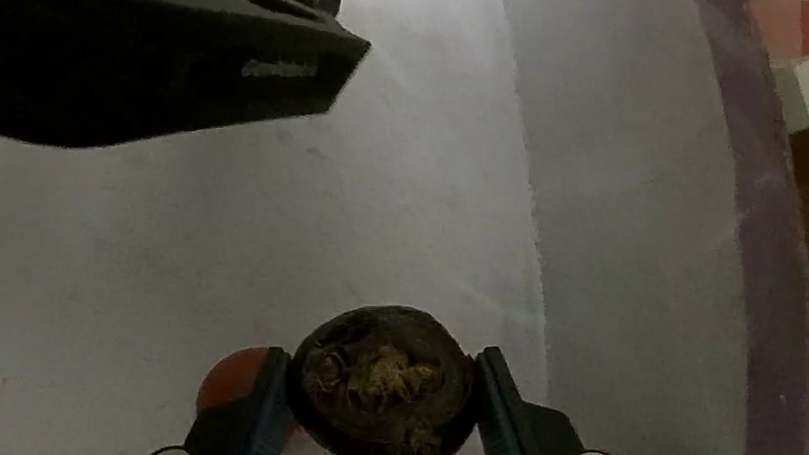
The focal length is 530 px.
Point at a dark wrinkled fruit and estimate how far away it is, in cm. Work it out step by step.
Pixel: (380, 382)
Endpoints: (290, 394), (470, 386)
Span in pixels = √((470 - 290)² + (394 - 386)²) = 180 px
Physical span ≈ 3.8 cm
Distance = focal length × physical span / span in pixels = 530 × 3.8 / 180 = 11.2 cm
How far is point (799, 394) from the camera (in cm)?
6.3
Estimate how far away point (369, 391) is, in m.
0.105
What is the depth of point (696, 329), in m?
0.092
